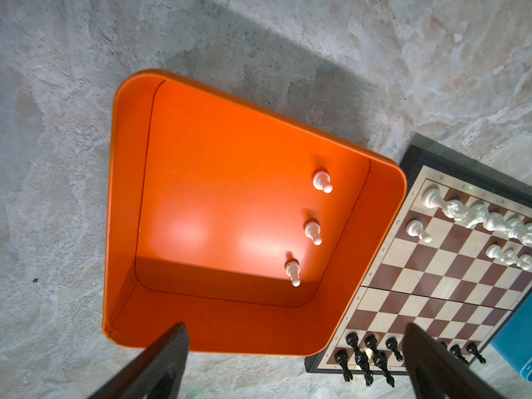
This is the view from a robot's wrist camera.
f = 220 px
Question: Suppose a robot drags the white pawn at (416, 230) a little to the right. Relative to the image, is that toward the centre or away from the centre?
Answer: away from the centre

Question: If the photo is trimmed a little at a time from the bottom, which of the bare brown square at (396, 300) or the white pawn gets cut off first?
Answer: the bare brown square

